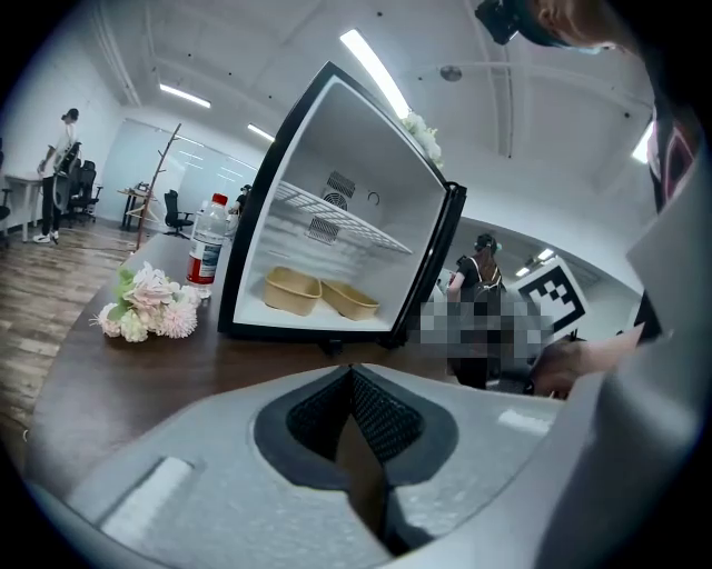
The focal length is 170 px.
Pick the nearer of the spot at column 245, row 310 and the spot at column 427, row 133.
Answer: The spot at column 245, row 310
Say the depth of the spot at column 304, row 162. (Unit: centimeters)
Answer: ~37.0 cm
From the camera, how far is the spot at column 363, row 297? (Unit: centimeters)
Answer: ~49.4 cm
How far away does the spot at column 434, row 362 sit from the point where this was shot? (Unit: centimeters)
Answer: ~45.6 cm
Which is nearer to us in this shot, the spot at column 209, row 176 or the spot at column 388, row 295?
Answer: The spot at column 388, row 295
